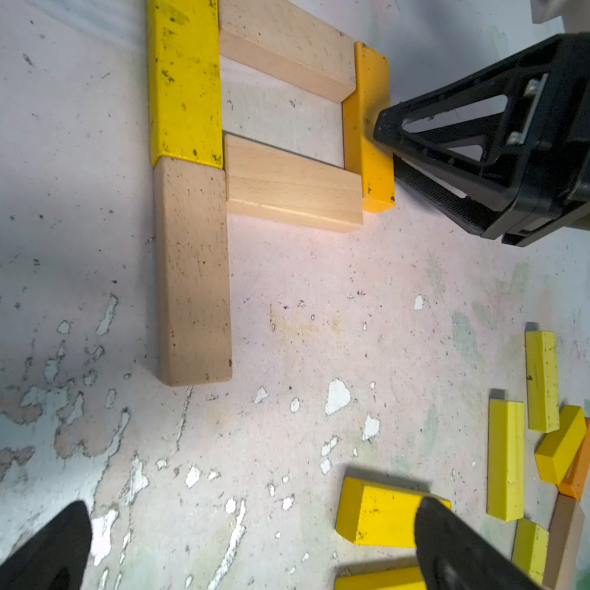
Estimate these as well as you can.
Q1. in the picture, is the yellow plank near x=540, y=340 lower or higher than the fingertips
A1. The yellow plank near x=540, y=340 is higher in the picture.

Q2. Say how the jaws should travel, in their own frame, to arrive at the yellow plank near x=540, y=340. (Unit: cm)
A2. The hand-frame displacement from the fingertips to the yellow plank near x=540, y=340 is 27.3 centimetres to the right, 7.3 centimetres down and 20.7 centimetres forward.

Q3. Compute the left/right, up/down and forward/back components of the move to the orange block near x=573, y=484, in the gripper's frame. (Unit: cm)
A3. You'd move 32.6 centimetres to the right, 20.5 centimetres down and 16.4 centimetres forward.

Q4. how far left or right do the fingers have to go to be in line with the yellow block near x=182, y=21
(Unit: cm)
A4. Best guess: 3.0 centimetres to the left.

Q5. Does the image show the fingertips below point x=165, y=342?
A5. Yes.

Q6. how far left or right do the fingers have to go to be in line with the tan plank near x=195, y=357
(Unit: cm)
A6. Best guess: 2.4 centimetres to the left.

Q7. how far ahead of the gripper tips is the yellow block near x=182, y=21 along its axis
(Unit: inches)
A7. 4.7 inches more.

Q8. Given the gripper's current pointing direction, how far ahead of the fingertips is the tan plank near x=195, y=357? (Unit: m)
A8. About 0.053 metres.

